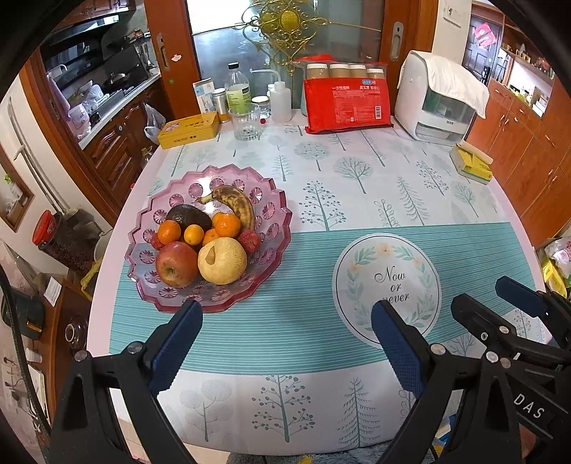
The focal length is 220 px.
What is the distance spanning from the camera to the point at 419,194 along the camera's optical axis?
43.0 cm

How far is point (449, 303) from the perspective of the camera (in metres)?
0.297

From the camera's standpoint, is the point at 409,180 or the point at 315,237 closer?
the point at 315,237

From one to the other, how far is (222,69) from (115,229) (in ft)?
1.911

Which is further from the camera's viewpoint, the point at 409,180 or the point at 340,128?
the point at 340,128

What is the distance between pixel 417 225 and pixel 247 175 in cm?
34.5

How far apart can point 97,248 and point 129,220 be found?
41.86 inches

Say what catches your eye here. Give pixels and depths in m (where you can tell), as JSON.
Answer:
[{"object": "pink glass fruit bowl", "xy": [274, 228]}, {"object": "glass cup", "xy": [246, 123]}, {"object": "yellow tin", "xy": [189, 129], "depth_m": 0.531}, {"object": "yellow tissue box", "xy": [471, 162]}, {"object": "red apple", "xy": [176, 263], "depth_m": 0.275}, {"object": "yellow pear", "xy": [222, 260], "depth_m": 0.279}]

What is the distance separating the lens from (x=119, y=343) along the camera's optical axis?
27.5 centimetres

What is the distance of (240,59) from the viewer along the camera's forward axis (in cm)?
51.8

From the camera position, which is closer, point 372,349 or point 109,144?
point 372,349

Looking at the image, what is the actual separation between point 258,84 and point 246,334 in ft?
2.339

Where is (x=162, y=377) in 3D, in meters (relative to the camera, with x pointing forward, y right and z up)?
(0.064, -0.048, -0.053)

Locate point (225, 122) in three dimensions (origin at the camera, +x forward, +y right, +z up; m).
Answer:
(0.618, -0.191, 0.387)

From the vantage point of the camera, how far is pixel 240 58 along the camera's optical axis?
516 millimetres

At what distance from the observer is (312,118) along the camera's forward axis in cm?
51.3

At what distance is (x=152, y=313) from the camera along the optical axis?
12.10 inches

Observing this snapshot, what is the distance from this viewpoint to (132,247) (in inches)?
12.01
